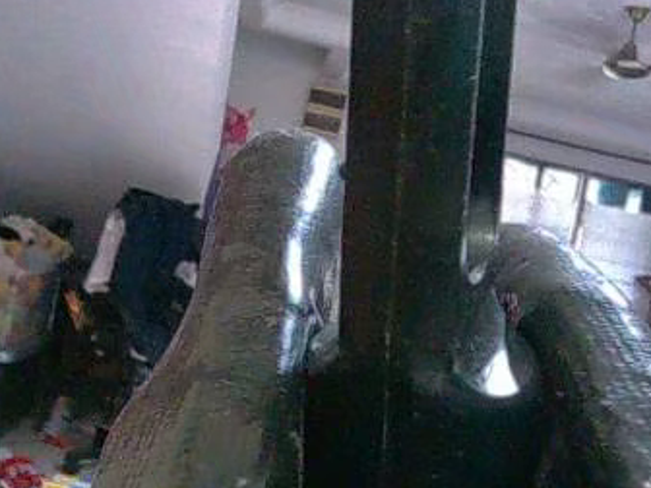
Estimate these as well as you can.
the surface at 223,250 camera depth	0.075 m
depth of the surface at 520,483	0.066 m
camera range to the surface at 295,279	0.072 m
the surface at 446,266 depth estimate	0.064 m
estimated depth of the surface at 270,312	0.067 m
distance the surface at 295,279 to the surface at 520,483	0.026 m
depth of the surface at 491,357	0.067 m
